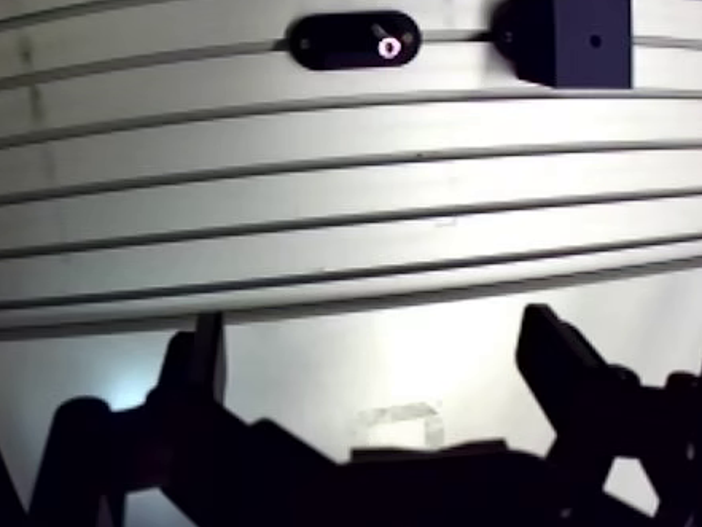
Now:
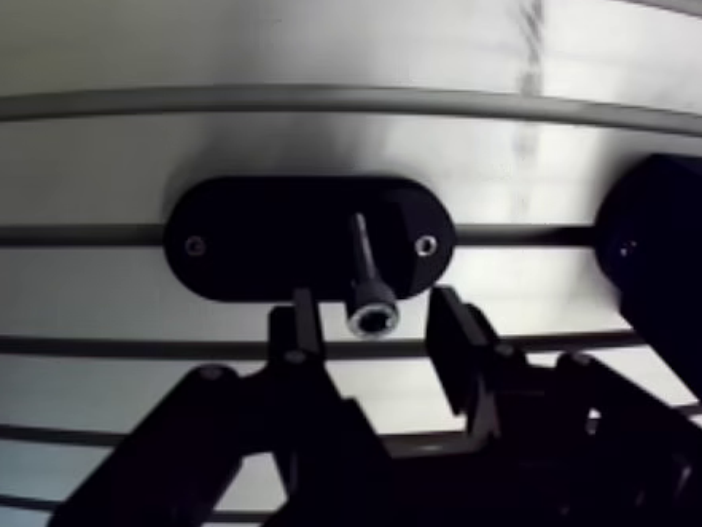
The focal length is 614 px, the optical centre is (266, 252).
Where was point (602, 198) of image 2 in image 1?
[491, 16]
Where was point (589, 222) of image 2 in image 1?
[487, 27]
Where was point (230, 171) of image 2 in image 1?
[315, 13]
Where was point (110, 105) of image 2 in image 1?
out of view
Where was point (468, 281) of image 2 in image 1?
[432, 59]
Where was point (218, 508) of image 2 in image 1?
[318, 215]
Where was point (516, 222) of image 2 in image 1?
[449, 28]
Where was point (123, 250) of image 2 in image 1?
[266, 55]
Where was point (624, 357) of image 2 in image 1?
[530, 101]
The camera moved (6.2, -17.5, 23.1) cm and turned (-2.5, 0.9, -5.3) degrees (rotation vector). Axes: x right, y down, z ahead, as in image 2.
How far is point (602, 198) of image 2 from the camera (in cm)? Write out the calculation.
In image 1: (491, 16)
Lens distortion: too large to triangulate
Estimated depth ≈ 21.7 cm
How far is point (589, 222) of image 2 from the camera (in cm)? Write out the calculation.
In image 1: (487, 27)
Lens distortion: too large to triangulate
Estimated depth ≈ 22.1 cm
